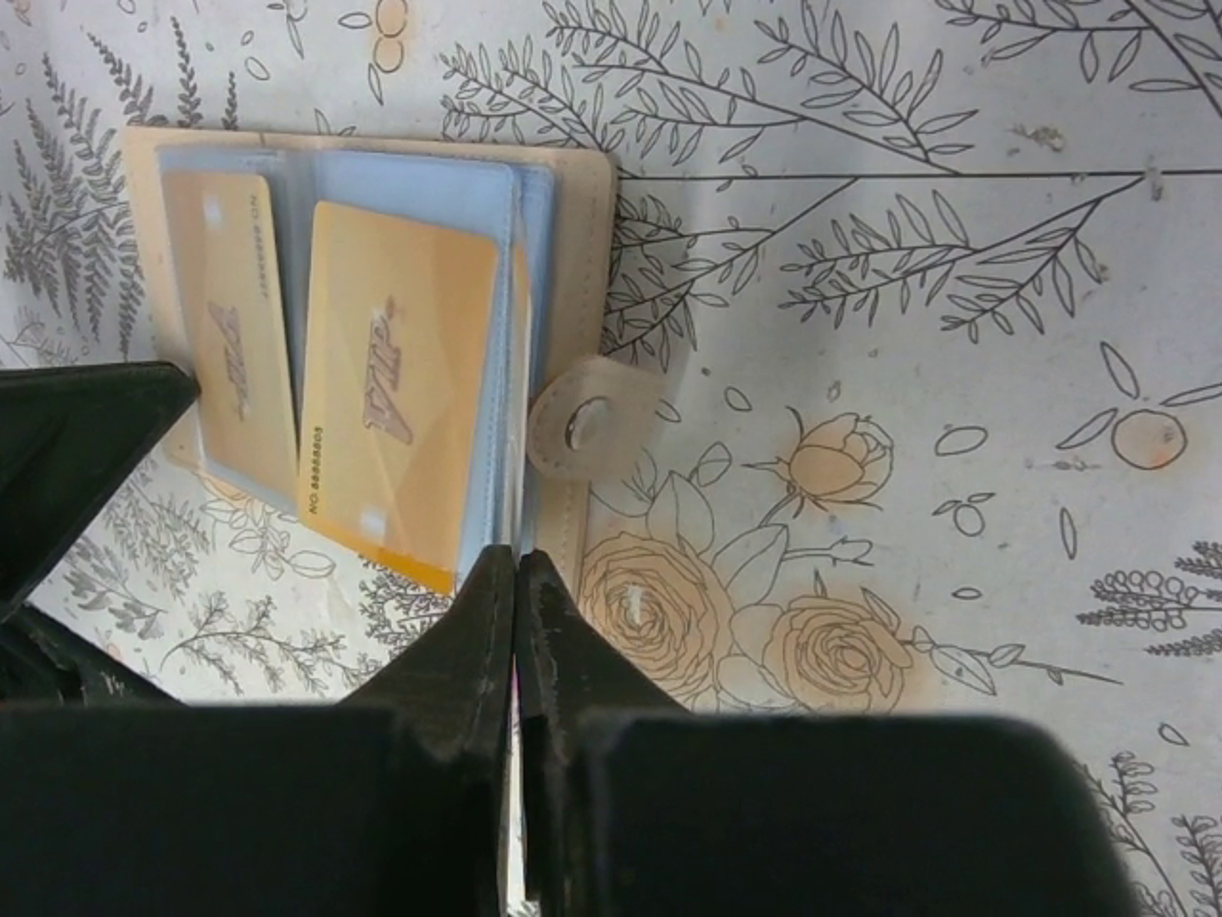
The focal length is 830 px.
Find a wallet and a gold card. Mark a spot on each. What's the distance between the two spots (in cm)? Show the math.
Wallet: at (518, 195), depth ≈ 16.8 cm
Gold card: at (400, 277), depth ≈ 18.6 cm
Offset in the image plane ≈ 3.0 cm
Depth offset = 18.6 - 16.8 = 1.8 cm
Total distance = sqrt(offset in the image plane^2 + depth offset^2) = sqrt(3.0^2 + 1.8^2) = 3.5 cm
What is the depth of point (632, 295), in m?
0.167
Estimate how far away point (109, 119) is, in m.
0.254
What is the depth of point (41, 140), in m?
0.279
